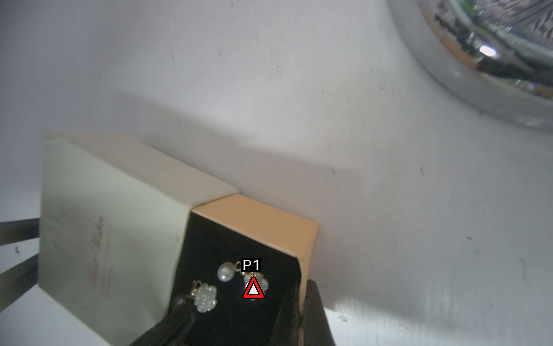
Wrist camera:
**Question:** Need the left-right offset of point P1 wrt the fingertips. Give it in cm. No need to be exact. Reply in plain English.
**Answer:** From here, 2 centimeters left.

